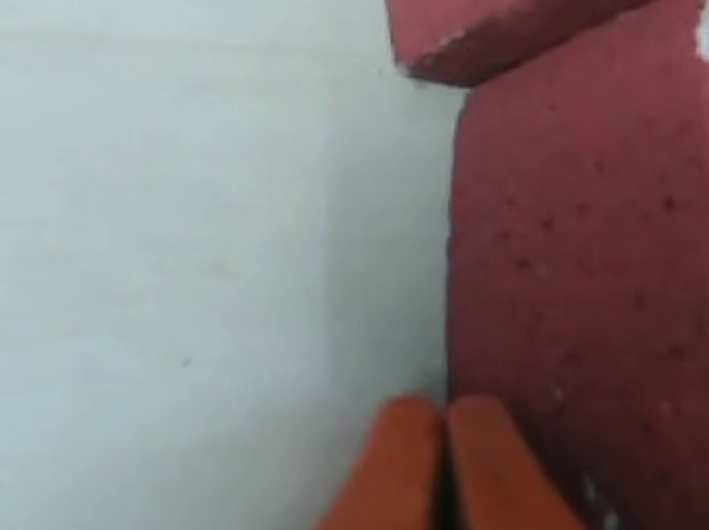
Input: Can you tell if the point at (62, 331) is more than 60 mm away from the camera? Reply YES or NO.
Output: YES
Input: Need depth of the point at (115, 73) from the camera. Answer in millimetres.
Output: 121 mm
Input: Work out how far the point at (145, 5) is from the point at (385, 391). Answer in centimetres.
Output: 5.5 cm
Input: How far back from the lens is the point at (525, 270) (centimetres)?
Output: 11.9 cm
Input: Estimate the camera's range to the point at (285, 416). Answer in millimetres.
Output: 126 mm
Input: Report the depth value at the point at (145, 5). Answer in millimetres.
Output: 123 mm
